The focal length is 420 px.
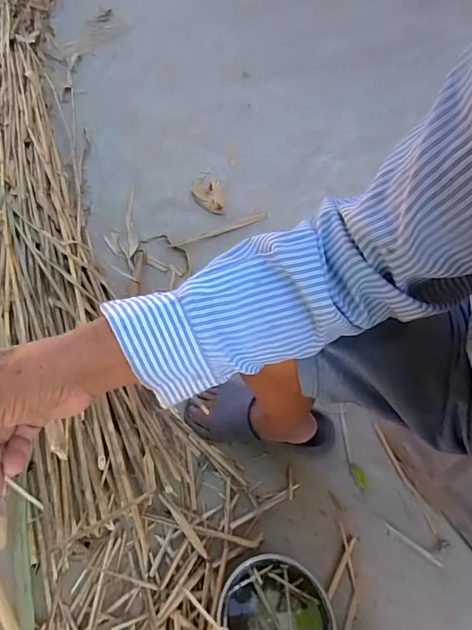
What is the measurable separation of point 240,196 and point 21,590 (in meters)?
0.976

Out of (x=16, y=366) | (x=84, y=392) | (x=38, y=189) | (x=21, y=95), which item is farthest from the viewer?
(x=21, y=95)

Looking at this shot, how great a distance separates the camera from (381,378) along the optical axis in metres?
0.434

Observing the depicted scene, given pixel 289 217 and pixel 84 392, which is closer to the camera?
pixel 84 392

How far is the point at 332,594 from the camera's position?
707 millimetres

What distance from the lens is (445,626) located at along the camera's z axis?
2.300 ft

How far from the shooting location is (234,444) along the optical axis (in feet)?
2.700

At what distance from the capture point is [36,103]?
124.9cm

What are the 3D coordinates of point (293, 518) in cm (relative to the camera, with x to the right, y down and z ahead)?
(9.3, 34.2, 76.2)

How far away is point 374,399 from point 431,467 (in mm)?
423

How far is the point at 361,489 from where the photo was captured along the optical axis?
2.585 ft

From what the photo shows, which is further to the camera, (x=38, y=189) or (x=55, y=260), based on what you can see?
(x=38, y=189)

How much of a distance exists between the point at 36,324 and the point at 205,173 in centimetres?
67.8

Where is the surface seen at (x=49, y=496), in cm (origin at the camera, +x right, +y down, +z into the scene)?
(-31.6, 29.9, 70.9)

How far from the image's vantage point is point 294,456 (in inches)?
32.01

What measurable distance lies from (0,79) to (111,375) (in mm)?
1413

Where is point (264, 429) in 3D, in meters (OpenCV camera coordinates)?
(0.047, 0.203, 0.797)

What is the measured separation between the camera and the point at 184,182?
1.286 meters

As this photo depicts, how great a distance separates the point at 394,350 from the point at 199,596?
51.7 centimetres

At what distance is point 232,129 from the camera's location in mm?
1361

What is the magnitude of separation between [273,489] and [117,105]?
1.349 meters

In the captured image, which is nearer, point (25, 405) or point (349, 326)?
point (25, 405)

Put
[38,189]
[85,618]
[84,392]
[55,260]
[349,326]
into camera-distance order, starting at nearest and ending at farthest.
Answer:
[84,392] < [349,326] < [85,618] < [55,260] < [38,189]
